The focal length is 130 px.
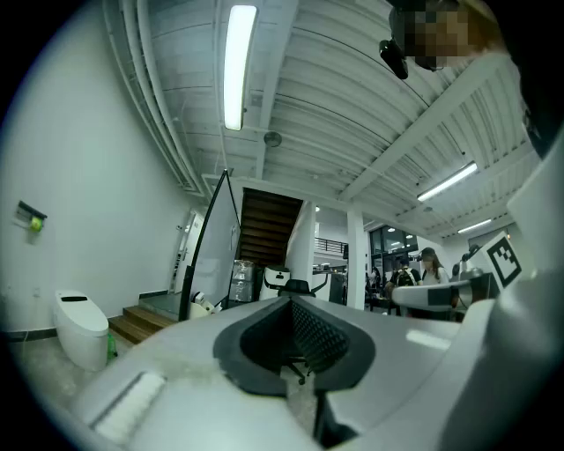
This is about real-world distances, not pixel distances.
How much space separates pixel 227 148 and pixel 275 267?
2.358 meters

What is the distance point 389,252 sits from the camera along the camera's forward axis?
5.555 metres

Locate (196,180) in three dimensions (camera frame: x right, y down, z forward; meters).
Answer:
(-1.567, -0.838, 2.061)

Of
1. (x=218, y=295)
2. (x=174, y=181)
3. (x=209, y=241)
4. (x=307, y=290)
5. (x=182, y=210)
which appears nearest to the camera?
(x=209, y=241)

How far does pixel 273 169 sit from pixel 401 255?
21.949ft

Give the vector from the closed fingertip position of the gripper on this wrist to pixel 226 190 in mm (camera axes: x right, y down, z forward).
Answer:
(-388, -292, 712)

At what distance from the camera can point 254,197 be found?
8.855ft

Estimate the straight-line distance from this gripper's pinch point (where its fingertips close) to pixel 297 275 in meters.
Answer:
2.513

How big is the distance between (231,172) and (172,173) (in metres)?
1.125

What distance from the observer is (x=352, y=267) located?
2.167 meters

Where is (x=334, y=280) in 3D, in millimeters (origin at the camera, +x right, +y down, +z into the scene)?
(966, 1044, 2387)

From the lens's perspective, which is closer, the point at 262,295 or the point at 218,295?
the point at 218,295

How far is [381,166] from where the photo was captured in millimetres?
1537

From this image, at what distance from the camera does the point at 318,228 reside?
14.088 feet

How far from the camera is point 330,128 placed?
135.7 cm

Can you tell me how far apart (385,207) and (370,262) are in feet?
14.447

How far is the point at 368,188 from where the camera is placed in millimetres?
2235

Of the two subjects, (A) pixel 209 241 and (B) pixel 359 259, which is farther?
(B) pixel 359 259

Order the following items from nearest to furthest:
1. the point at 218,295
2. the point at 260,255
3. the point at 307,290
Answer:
the point at 218,295 < the point at 307,290 < the point at 260,255

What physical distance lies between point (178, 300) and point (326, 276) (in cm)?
316.0

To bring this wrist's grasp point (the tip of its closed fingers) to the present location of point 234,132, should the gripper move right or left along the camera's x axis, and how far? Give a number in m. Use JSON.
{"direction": "left", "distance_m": 0.695}

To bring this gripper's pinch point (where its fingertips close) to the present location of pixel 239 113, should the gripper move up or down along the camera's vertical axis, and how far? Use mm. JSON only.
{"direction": "up", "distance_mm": 1146}

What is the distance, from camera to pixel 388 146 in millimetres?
1378

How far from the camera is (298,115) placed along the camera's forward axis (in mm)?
1277

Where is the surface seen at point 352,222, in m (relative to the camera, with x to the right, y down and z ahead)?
(1.316, -0.086, 2.432)

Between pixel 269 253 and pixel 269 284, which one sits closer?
pixel 269 284

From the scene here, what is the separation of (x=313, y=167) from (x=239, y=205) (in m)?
1.851
